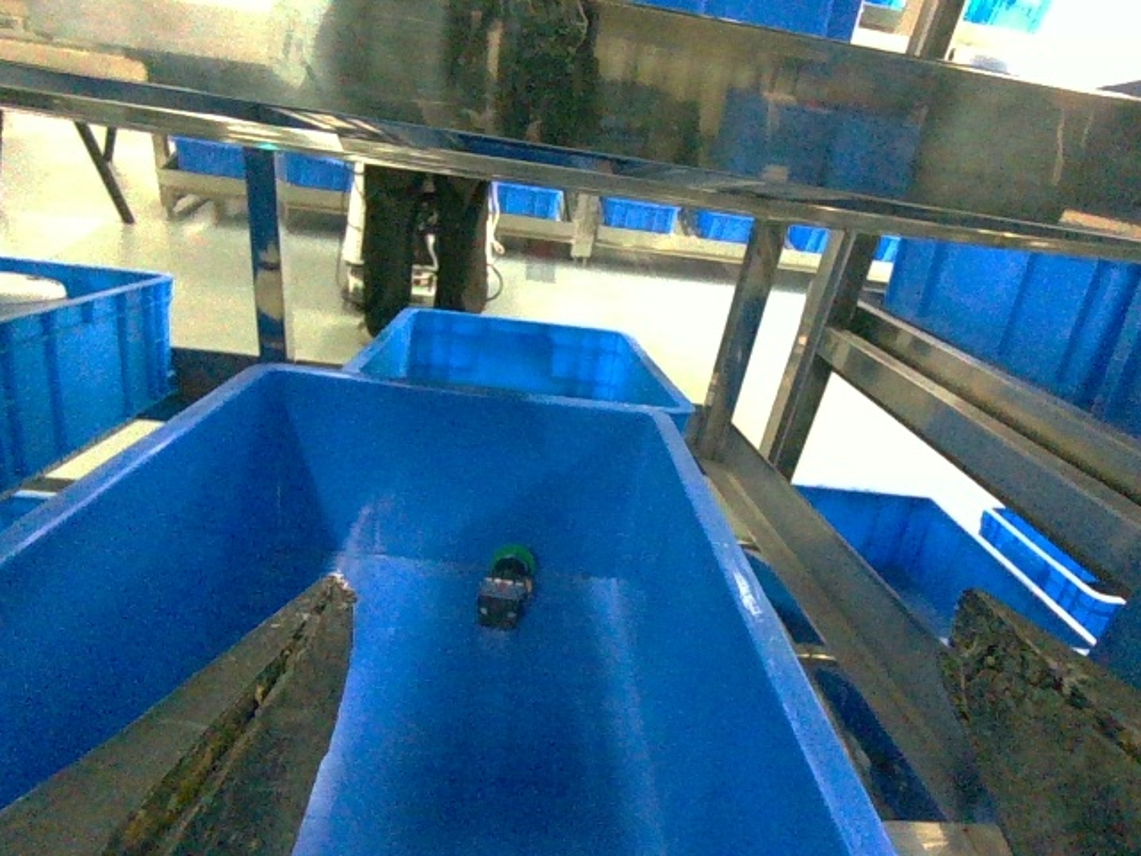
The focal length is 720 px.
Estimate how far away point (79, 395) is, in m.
0.798
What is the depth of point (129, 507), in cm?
39.6
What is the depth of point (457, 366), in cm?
105.4
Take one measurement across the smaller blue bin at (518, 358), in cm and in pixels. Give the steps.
True size ≈ 35.2 cm
Opposite edges: (381, 335), (672, 385)
Apparent size = √((672 - 381)² + (385 - 335)²) = 295 px
